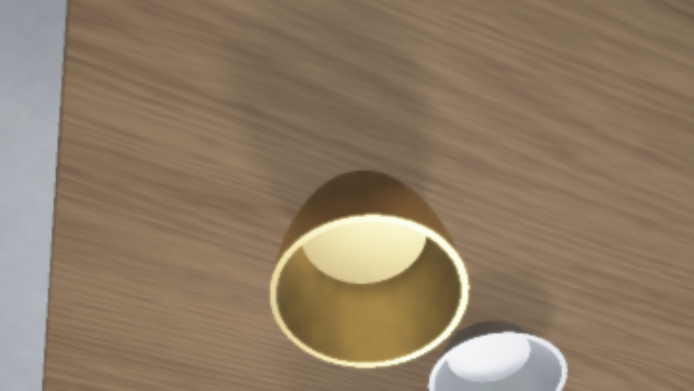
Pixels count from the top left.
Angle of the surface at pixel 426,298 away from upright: 9 degrees
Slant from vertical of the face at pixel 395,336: 4 degrees
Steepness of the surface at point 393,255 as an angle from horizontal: 0 degrees
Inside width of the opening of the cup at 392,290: 2.3 in
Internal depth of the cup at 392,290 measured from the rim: 1.5 in
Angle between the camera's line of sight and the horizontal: 60 degrees
